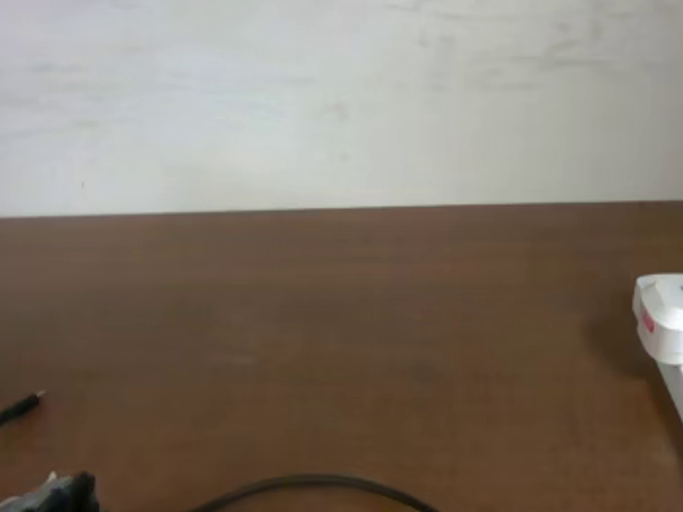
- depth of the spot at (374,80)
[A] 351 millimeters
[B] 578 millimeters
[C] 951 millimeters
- B
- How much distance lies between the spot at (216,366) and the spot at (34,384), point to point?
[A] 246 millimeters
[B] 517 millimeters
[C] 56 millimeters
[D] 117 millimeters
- D
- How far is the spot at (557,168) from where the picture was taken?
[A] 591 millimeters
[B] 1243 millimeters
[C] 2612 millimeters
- A
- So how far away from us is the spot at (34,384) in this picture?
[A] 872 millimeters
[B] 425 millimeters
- B
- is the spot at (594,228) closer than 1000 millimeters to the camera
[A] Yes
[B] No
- A
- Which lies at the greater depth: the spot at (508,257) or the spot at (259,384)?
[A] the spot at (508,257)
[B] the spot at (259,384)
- A
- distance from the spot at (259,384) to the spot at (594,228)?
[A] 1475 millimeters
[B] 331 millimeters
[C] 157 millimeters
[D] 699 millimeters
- B
